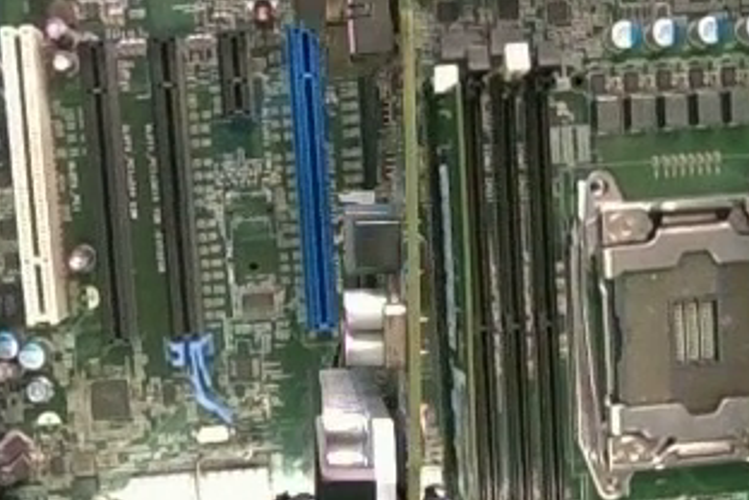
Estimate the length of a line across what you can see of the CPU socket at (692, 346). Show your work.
Physical size ≈ 8.5 cm
Opposite edges: (684, 200), (700, 464)
Apparent size = √((700 - 684)² + (464 - 200)²) = 264 px
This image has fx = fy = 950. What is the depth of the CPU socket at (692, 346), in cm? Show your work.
Depth = focal length · physical size / apparent size = 950 · 8.5 / 264 = 30.6 cm
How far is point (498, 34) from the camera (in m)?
0.29
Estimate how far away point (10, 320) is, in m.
0.29
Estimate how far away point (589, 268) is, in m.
0.30
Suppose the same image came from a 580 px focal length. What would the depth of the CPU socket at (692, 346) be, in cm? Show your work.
Depth = focal length · physical size / apparent size = 580 · 8.5 / 264 = 18.7 cm
